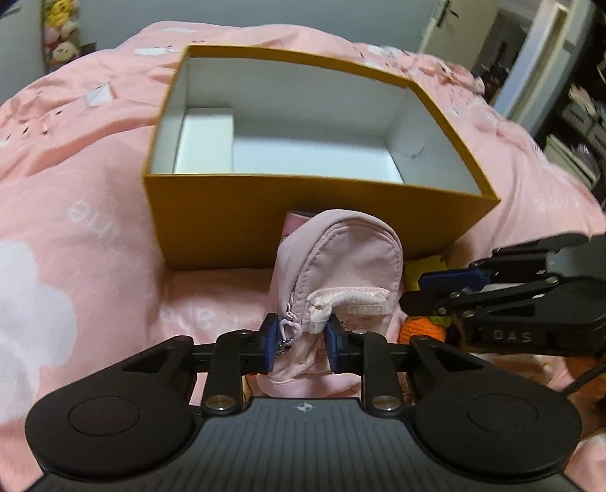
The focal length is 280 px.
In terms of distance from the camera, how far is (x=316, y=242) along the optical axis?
142 mm

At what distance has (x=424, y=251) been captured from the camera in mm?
293

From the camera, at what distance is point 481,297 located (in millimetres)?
135

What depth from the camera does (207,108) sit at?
310 mm

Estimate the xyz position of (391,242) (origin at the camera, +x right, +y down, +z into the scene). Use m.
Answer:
(0.052, -0.006, 0.163)

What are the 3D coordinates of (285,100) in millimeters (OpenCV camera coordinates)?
(-23, -199, 330)

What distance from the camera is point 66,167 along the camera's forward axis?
0.492 feet

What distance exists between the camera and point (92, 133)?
20.8 centimetres

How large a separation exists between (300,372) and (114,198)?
17.0 cm

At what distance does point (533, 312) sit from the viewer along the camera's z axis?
103 mm

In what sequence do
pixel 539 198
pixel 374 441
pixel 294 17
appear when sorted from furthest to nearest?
pixel 294 17
pixel 539 198
pixel 374 441

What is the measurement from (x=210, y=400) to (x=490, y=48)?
5.290 meters

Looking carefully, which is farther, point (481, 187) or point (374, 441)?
point (481, 187)

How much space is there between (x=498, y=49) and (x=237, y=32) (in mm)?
5014

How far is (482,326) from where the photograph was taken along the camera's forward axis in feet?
0.397

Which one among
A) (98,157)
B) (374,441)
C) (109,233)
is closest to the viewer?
(374,441)

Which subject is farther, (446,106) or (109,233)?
(446,106)

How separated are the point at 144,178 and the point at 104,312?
3.04 inches

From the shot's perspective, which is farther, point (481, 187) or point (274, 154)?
point (274, 154)

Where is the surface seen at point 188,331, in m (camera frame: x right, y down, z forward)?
(-0.086, 0.058, 0.194)

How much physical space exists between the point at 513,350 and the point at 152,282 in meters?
0.224

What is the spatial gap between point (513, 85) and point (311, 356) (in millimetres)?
3933

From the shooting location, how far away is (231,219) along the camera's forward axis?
0.185 metres
